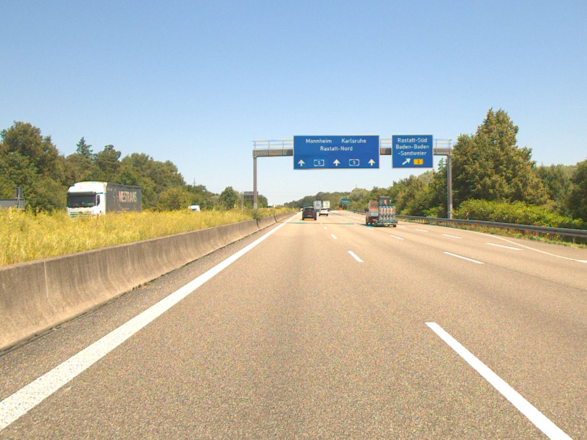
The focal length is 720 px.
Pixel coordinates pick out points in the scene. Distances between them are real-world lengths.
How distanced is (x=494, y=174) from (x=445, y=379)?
75.0 m

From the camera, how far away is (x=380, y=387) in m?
6.18

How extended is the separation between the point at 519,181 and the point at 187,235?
6173cm

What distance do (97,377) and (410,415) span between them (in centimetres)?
290

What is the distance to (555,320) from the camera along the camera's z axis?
1010cm

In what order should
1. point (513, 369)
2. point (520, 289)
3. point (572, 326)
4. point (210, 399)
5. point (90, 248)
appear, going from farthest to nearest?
point (520, 289)
point (90, 248)
point (572, 326)
point (513, 369)
point (210, 399)

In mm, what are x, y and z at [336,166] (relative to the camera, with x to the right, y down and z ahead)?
(4596, -5405, 76317)

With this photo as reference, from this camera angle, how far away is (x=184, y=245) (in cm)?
1973

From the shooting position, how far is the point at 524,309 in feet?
36.6

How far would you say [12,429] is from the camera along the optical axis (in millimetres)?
5088

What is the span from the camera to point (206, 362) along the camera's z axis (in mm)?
7266

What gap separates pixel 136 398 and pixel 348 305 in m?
6.09

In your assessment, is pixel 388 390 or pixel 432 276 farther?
pixel 432 276

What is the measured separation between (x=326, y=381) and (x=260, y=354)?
51.8 inches

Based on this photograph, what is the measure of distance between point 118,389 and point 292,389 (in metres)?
1.47

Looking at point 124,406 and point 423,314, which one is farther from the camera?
point 423,314

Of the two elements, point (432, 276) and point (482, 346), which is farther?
point (432, 276)

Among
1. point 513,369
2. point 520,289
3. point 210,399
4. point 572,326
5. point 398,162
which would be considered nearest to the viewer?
point 210,399

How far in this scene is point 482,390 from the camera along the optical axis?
6.13 meters

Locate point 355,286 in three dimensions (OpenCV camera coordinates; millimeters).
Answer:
(1260, 1303, 14642)

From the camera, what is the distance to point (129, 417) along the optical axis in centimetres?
538

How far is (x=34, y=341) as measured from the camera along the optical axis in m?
8.30

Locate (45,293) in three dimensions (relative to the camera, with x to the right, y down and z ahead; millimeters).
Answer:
(-3090, 872, 9145)
